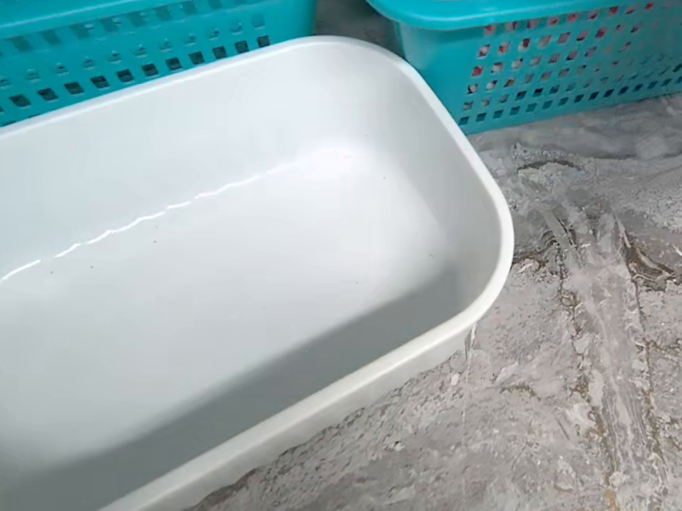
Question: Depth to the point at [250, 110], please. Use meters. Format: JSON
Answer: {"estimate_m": 0.285}

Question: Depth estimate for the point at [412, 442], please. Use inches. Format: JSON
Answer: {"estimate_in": 9.1}

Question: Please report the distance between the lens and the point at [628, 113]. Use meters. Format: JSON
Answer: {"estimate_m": 0.313}

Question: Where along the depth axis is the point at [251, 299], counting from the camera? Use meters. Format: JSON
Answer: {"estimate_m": 0.275}

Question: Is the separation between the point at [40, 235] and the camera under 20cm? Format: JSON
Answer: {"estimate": false}

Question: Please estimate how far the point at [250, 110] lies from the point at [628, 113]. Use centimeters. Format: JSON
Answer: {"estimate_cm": 23.2}

